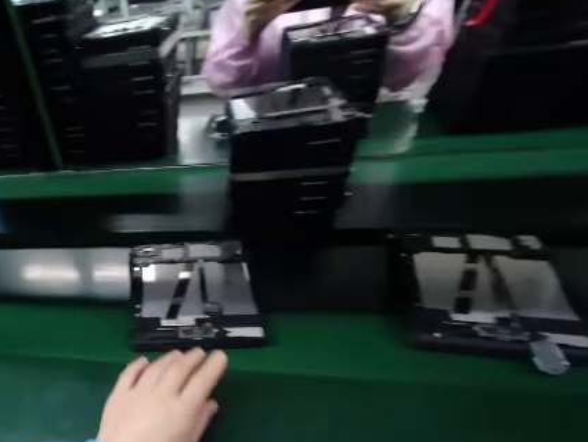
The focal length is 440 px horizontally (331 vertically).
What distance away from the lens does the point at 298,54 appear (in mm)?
1038

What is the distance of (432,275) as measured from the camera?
63.3 cm

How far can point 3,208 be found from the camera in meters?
1.17

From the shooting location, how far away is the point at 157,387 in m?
0.32

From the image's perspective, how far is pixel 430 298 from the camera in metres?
0.59

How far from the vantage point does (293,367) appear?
0.46 m

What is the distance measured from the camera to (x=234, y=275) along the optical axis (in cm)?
60.1

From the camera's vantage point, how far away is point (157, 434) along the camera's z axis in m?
0.28

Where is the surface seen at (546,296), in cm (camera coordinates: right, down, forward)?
(25.6, 11.8, 61.8)

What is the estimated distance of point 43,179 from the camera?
1004 mm

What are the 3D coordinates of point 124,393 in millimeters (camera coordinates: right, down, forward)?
(-118, 174, 313)
